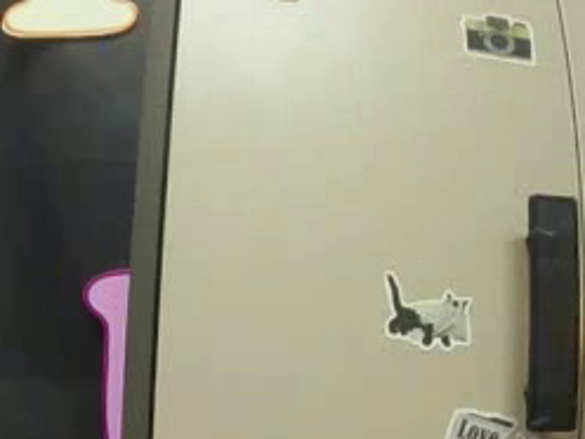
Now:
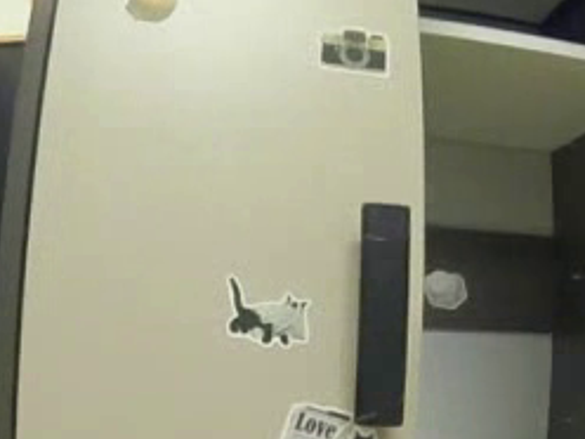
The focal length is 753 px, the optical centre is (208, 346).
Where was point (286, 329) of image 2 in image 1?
[448, 329]
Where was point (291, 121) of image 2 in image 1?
[439, 109]
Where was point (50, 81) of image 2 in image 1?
[181, 61]
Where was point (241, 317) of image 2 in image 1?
[400, 317]
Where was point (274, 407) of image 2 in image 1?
[435, 412]
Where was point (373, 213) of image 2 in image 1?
[541, 206]
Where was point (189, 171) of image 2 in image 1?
[340, 158]
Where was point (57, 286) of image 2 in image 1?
[200, 282]
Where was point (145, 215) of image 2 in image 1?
[294, 205]
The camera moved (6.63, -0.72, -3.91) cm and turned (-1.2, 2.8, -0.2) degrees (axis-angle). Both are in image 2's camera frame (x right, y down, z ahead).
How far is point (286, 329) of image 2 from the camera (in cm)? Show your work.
Match in image 1: (448, 329)
Lens distortion: too large to triangulate
Estimated depth ~ 44.7 cm
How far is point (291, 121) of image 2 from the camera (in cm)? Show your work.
Match in image 1: (439, 109)
Lens distortion: too large to triangulate
Estimated depth ~ 45.0 cm
